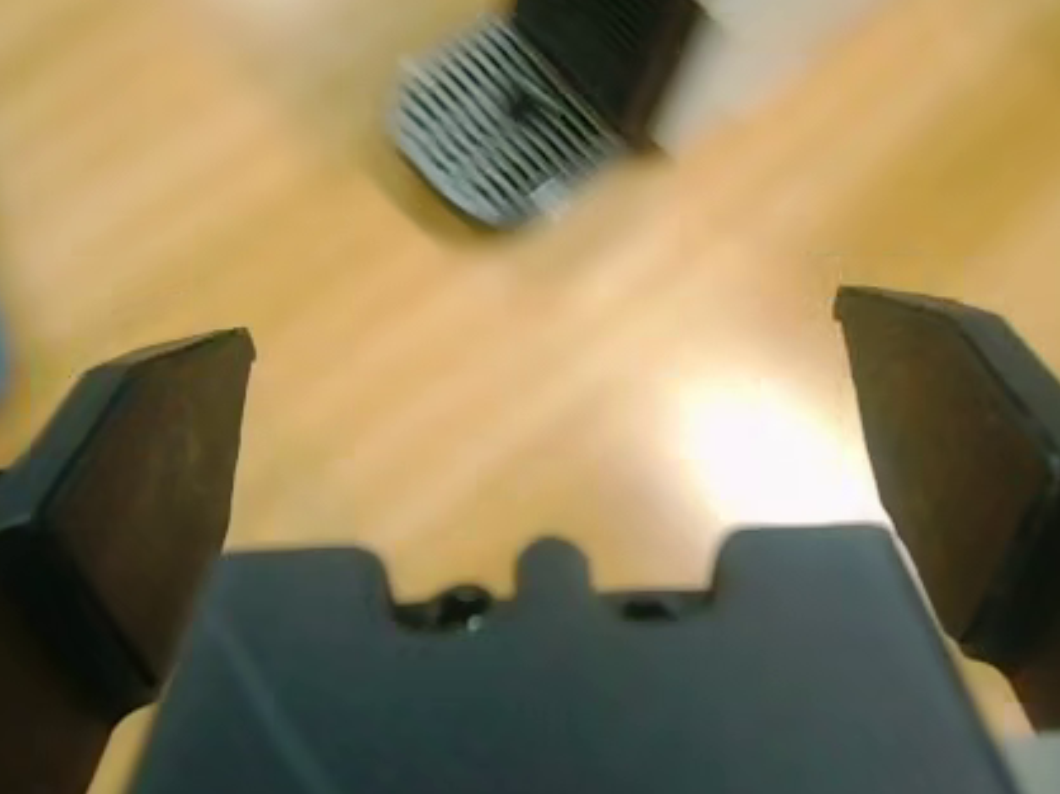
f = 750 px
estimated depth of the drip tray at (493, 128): 0.311 m.
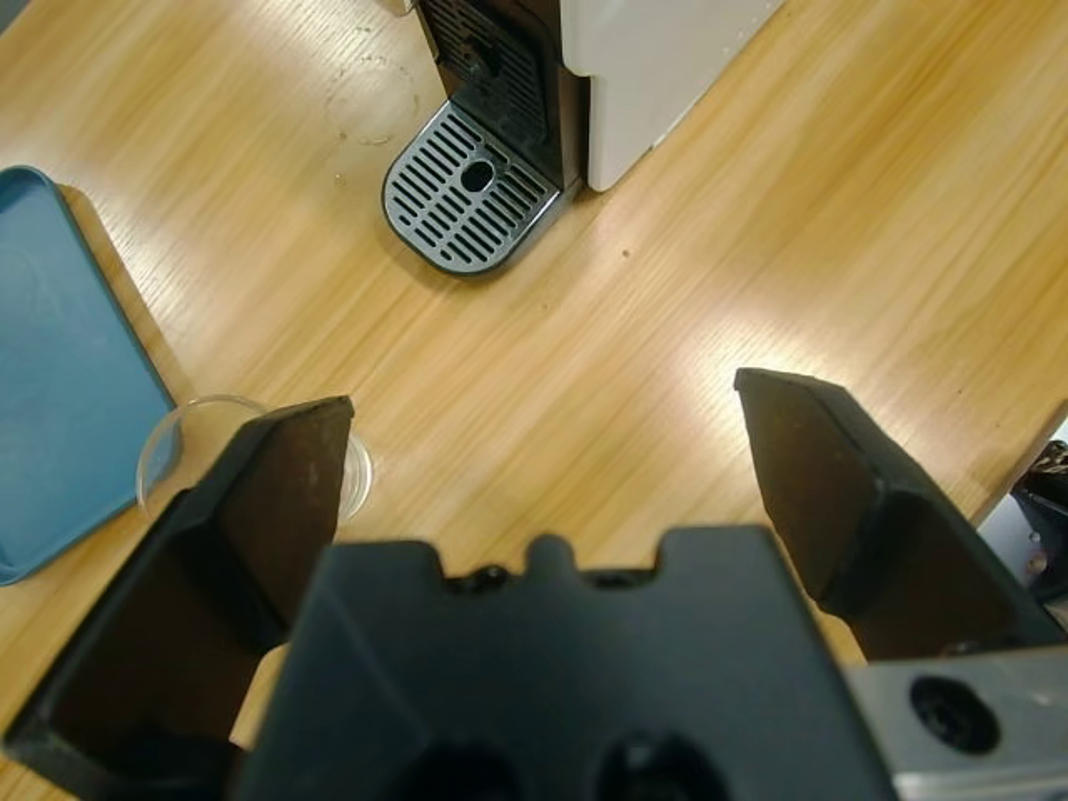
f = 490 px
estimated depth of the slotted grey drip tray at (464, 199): 0.271 m.
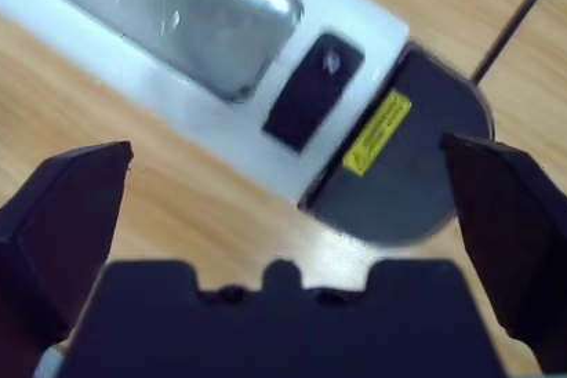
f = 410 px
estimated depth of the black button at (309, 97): 0.157 m.
